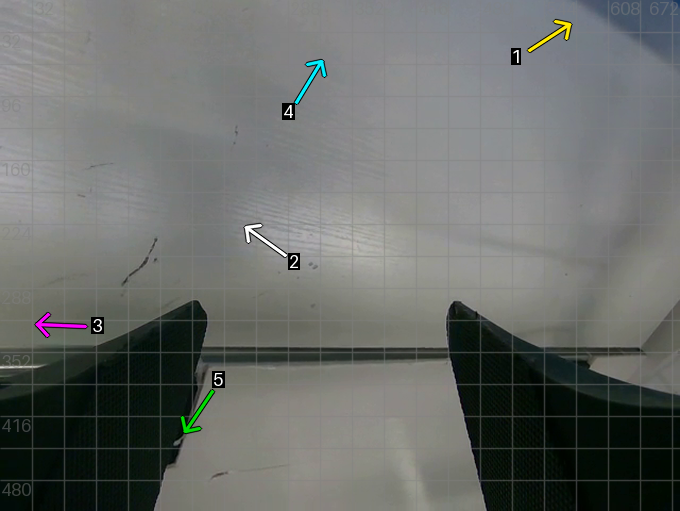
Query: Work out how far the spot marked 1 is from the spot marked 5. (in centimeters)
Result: 44.7
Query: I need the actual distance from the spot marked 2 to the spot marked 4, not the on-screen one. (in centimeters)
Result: 11.6
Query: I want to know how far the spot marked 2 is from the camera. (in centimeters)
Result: 28.6
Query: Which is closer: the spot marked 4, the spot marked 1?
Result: spot marked 4
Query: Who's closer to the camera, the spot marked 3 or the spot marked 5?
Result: spot marked 3
